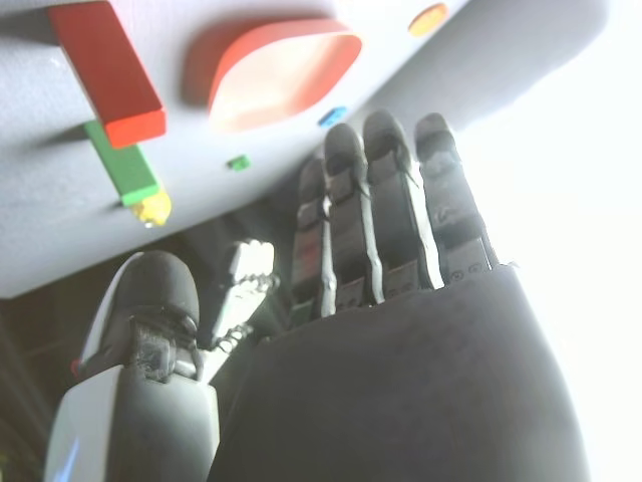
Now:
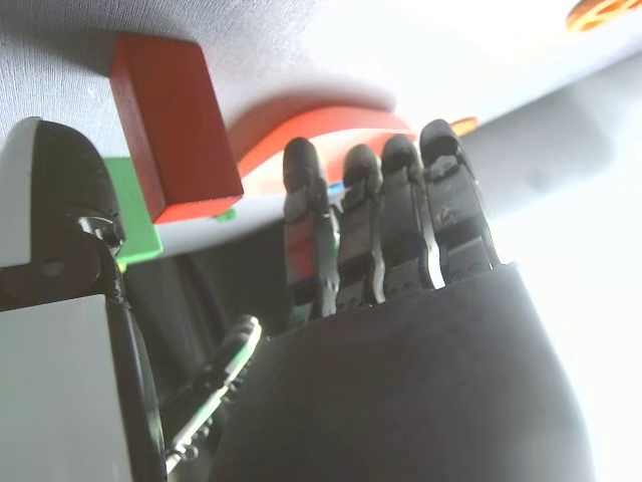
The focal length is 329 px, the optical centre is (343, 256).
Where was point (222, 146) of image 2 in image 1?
[136, 75]
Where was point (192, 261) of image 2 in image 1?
[236, 218]
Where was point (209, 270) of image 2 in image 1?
[248, 223]
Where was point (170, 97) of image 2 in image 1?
[90, 47]
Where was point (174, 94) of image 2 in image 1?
[93, 44]
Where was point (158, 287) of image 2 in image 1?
[210, 245]
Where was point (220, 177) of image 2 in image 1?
[138, 99]
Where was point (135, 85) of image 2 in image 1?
[64, 44]
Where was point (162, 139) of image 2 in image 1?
[89, 79]
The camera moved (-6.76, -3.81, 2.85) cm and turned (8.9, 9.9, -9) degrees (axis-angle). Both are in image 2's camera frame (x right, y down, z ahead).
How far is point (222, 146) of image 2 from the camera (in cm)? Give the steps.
Match in image 1: (136, 75)
Lens distortion: small
Corrected for the turn = (136, 75) rotated by (-8.9, -9.9, 9) degrees = (99, 85)
Parallax in x = 99 - 222 = -123 px
Pixels from centre = 99 - 343 = -244 px
Depth = (focal length * move right - pixels from centre * move ahead) / parallax = (329 * (-6.76) - (-244) * 2.85) / (-123) = (-2224.04 - (-695.4)) / (-123) = -1528.64 / (-123) = 12.4 cm
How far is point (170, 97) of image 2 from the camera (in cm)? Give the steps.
Match in image 1: (90, 47)
Lens distortion: small
Corrected for the turn = (90, 47) rotated by (-8.9, -9.9, 9) degrees = (54, 47)
Parallax in x = 54 - 170 = -116 px
Pixels from centre = 54 - 343 = -289 px
Depth = (focal length * move right - pixels from centre * move ahead) / parallax = (329 * (-6.76) - (-289) * 2.85) / (-116) = (-2224.04 - (-823.65)) / (-116) = -1400.39 / (-116) = 12.1 cm
